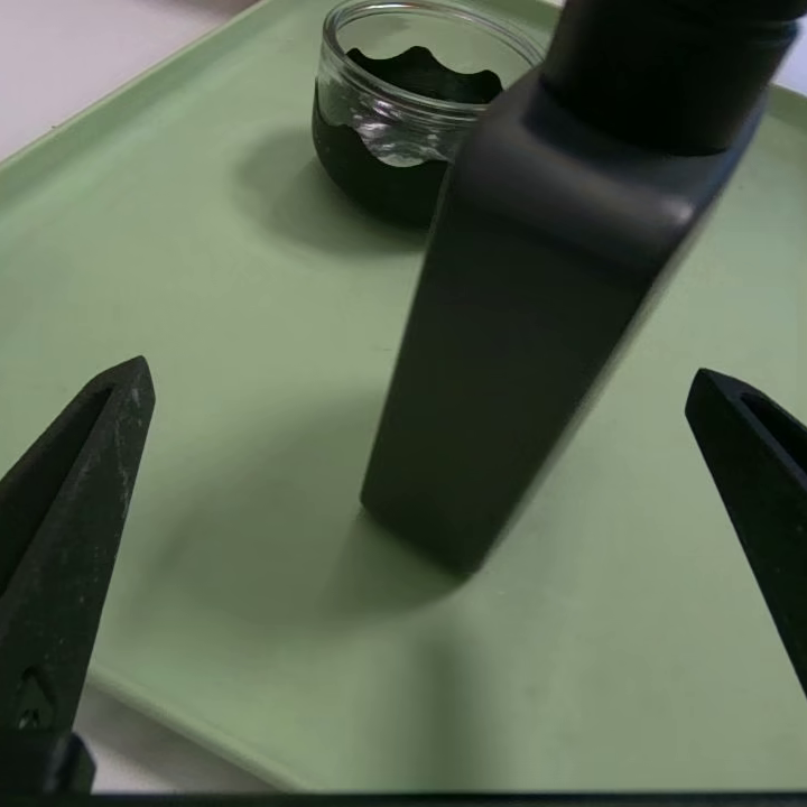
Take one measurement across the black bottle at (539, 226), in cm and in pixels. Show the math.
True size ~ 3.2 cm
Edges: (451, 171), (649, 296)
Apparent size = sqrt((649 - 451)**2 + (296 - 171)**2) = 234 px
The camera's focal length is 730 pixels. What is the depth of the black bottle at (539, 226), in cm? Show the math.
Distance from the camera = focal length * true size / apparent size = 730 * 3.2 / 234 = 10.0 cm
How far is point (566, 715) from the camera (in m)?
0.15
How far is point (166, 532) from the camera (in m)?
0.17
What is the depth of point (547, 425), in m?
0.12
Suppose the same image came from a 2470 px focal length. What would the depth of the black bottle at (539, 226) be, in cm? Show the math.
Distance from the camera = focal length * true size / apparent size = 2470 * 3.2 / 234 = 33.8 cm
